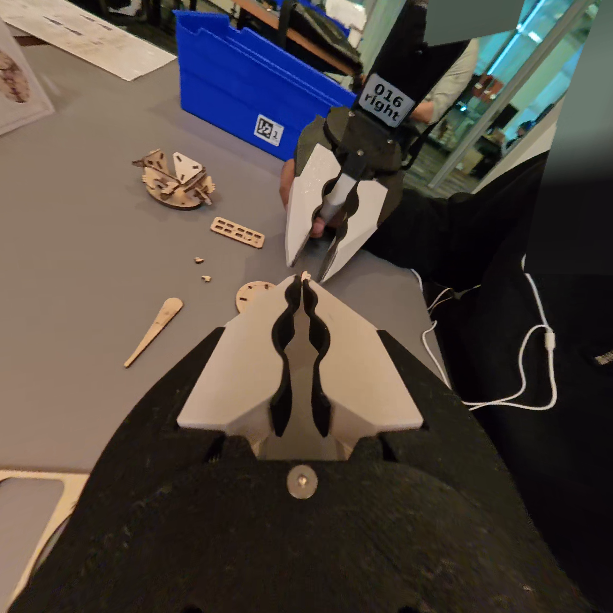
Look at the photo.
Prompt: Guess how far the grey table seen at (83, 298) is from the lens. Reply in plain English.
Response: Close to 170 mm.

Prompt: Of the spot at (273, 210) and the spot at (46, 506), which is a longer way from the camera? Reply in plain English.
Response: It would be the spot at (273, 210).

Prompt: Give me the difference in range between the spot at (455, 219) and the spot at (566, 514), the first being farther. Reply in plain English.
Response: Something like 188 mm.

Prompt: depth of the spot at (189, 251)
Reply in plain English.
Response: It's about 232 mm away.

Prompt: I'd like the distance from the camera to the spot at (351, 285). Reply in plain English.
Response: I'd say 304 mm.

Prompt: Tell me how far into the scene the spot at (392, 311) sits, measured from the camera. Reply in plain English.
Response: It's roughly 306 mm from the lens.

